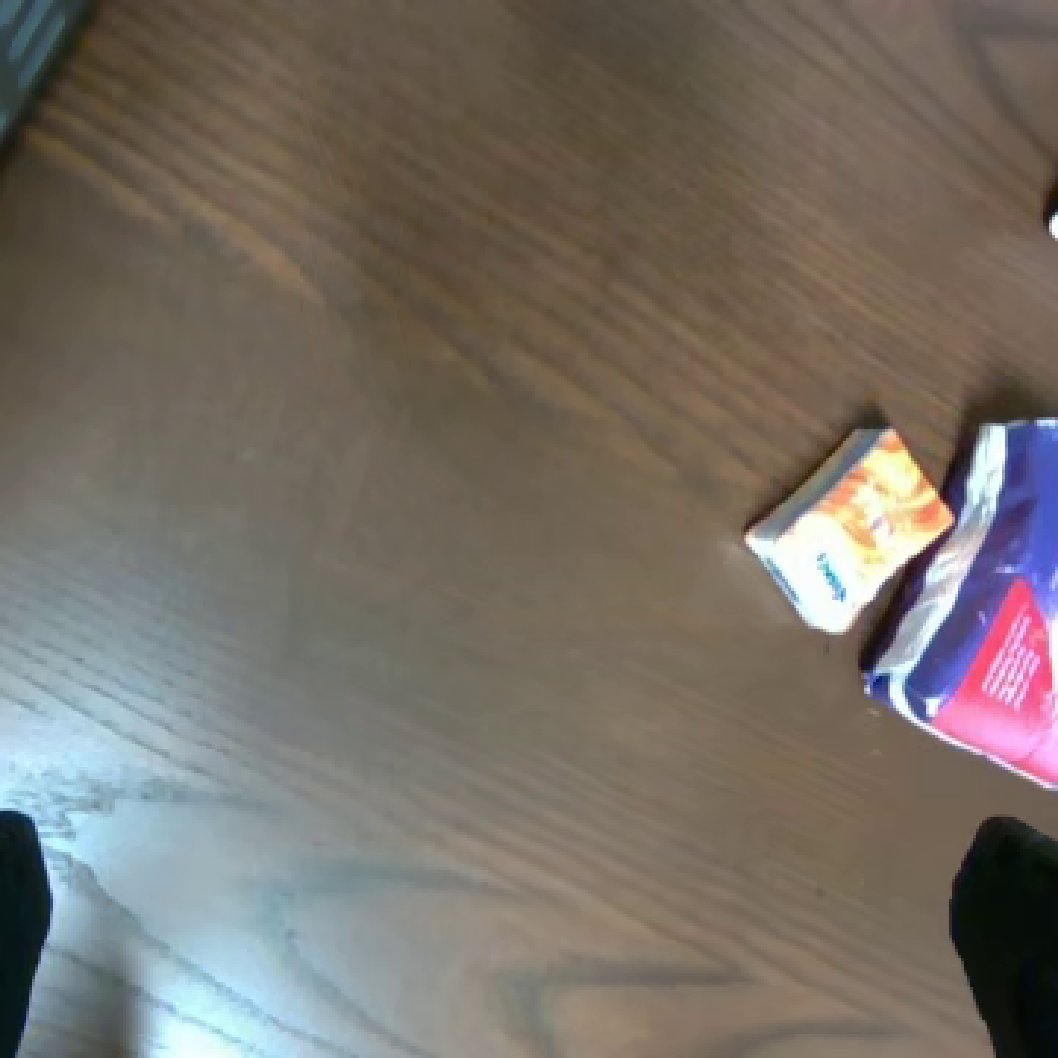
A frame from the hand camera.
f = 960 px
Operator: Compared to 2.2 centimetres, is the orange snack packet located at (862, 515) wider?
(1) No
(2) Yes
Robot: (2) Yes
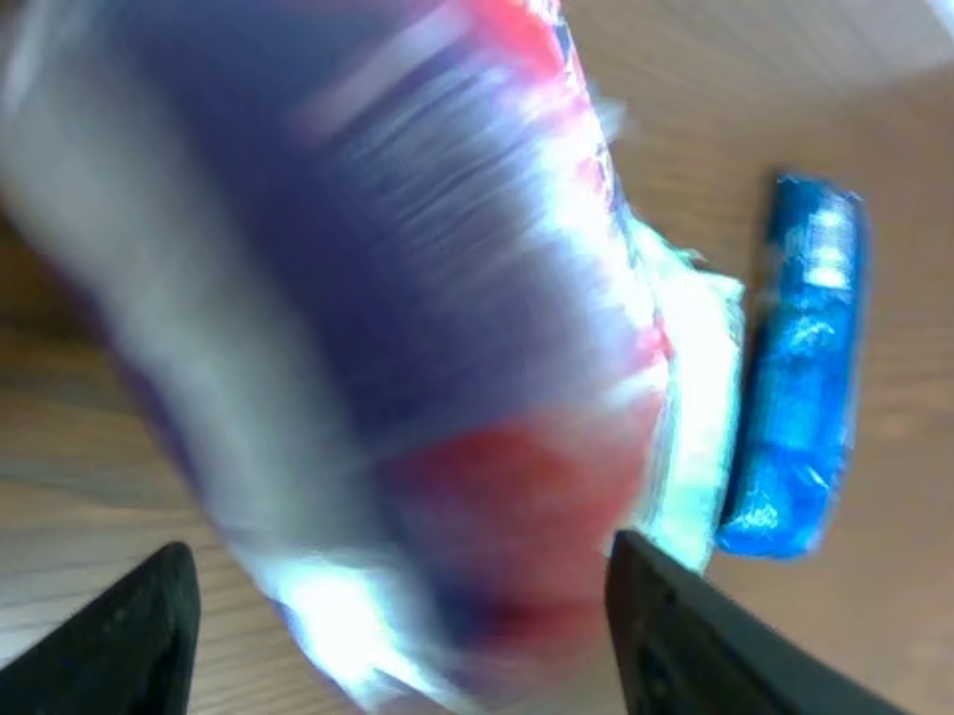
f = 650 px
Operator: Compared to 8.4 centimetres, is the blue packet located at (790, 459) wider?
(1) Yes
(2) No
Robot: (2) No
